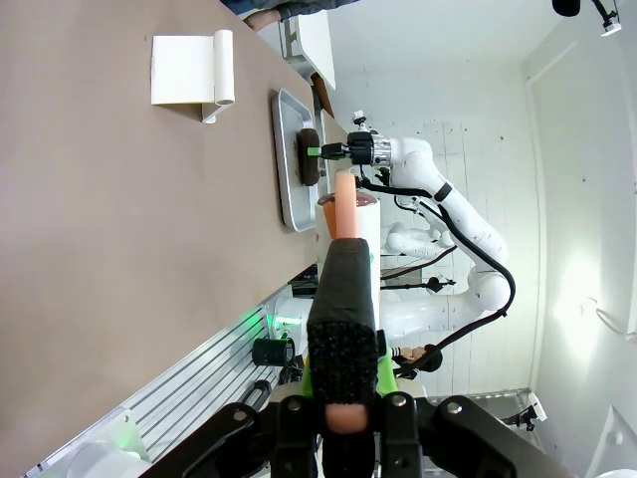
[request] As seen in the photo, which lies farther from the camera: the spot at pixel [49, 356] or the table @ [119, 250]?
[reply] The table @ [119, 250] is the farther one.
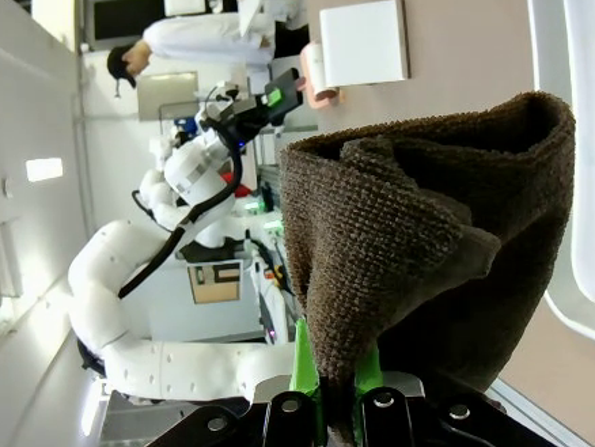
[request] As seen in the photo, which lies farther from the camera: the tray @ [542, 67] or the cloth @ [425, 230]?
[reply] The tray is the farther one.
